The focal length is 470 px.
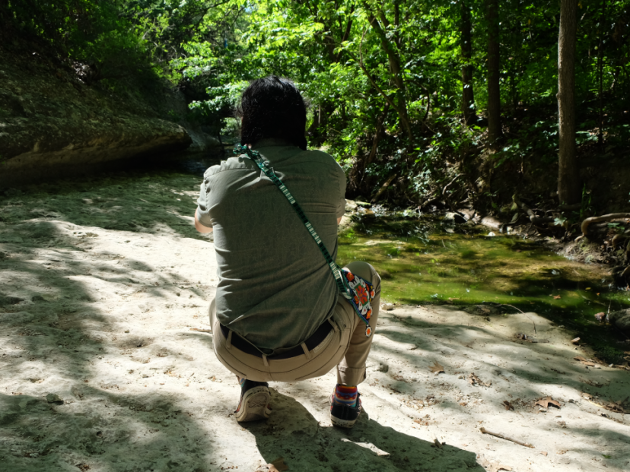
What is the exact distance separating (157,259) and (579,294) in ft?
15.2

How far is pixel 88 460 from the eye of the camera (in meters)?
1.69

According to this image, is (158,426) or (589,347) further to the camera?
(589,347)

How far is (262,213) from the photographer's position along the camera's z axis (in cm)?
176

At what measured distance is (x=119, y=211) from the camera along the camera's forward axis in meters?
6.68

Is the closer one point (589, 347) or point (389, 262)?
point (589, 347)

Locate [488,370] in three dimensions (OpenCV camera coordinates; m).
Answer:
(1.17, 0.90, 3.18)

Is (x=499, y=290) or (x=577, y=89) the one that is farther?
(x=577, y=89)

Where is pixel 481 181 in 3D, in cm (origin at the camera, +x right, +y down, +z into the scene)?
(337, -111, 963)

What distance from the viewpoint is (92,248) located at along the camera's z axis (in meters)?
4.88

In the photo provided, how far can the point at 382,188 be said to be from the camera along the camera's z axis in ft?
37.9

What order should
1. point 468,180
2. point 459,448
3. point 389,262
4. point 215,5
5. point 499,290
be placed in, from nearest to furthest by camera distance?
point 459,448 < point 499,290 < point 389,262 < point 468,180 < point 215,5

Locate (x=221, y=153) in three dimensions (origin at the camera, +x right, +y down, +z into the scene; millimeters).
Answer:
(-3372, -2973, 16771)

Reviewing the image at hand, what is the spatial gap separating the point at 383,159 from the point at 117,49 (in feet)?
22.0

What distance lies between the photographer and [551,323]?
4435 millimetres

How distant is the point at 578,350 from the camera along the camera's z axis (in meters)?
3.88

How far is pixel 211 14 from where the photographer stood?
1714 centimetres

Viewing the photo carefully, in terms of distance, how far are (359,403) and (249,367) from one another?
67 centimetres

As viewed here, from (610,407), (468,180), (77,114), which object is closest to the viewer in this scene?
(610,407)

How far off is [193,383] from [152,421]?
450 millimetres

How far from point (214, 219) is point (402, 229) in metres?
7.38

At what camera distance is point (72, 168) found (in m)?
8.32

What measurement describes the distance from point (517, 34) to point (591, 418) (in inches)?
310
